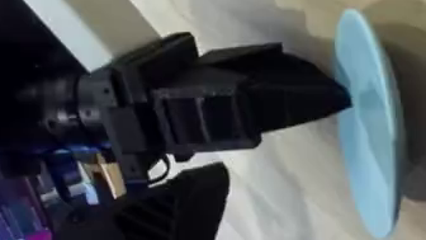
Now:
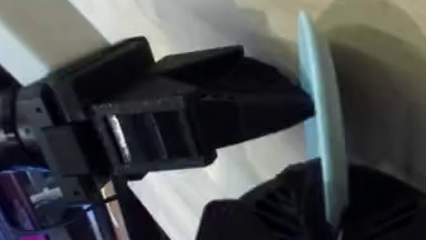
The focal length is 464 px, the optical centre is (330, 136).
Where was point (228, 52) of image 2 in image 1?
[268, 48]
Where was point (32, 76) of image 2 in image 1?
[97, 63]
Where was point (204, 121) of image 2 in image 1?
[253, 107]
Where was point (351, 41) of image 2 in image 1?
[390, 36]
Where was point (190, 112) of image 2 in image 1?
[241, 98]
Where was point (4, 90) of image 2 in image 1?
[66, 77]
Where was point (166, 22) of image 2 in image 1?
[203, 21]
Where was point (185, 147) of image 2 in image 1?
[235, 130]
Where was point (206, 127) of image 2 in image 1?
[254, 113]
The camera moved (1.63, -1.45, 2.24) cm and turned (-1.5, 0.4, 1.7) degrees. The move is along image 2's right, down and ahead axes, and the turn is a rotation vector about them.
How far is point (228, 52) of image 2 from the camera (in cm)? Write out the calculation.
Match in image 1: (268, 48)
Lens distortion: small
Without the rotation = (268, 48) rotated by (1.5, -0.4, -1.7) degrees = (262, 37)
Disparity in x = 262 − 228 = 34 px
Pixels from centre = 262 − 330 = -68 px
Depth = (focal length × move right − pixels from centre × move ahead) ÷ disparity = (464 × 1.63 − (-68) × 2.24) ÷ 34 = (756.32 − (-152.32)) ÷ 34 = 908.64 ÷ 34 = 26.7 cm
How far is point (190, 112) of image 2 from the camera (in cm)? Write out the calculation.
Match in image 1: (241, 98)
Lens distortion: small
Without the rotation = (241, 98) rotated by (1.5, -0.4, -1.7) degrees = (236, 88)
Disparity in x = 236 − 190 = 46 px
Pixels from centre = 236 − 330 = -94 px
Depth = (focal length × move right − pixels from centre × move ahead) ÷ disparity = (464 × 1.63 − (-94) × 2.24) ÷ 46 = (756.32 − (-210.56)) ÷ 46 = 966.88 ÷ 46 = 21.0 cm
